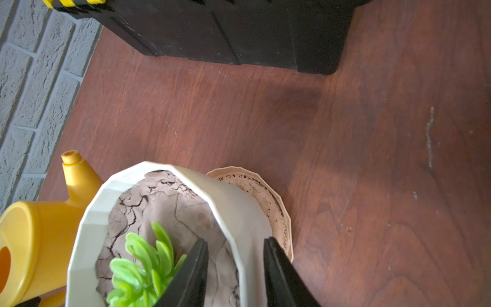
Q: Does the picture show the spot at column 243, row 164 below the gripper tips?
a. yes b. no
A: b
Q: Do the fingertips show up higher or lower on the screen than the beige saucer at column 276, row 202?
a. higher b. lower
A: b
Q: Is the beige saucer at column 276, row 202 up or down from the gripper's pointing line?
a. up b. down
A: b
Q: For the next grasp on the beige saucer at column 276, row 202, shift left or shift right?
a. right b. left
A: a
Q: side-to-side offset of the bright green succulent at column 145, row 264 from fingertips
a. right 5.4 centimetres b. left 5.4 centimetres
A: b
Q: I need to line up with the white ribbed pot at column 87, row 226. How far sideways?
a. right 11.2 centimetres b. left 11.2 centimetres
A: b
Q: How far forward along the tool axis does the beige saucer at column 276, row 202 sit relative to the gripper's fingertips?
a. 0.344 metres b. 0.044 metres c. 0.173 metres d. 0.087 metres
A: d
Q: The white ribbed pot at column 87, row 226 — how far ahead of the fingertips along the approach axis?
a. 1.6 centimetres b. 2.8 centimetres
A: b
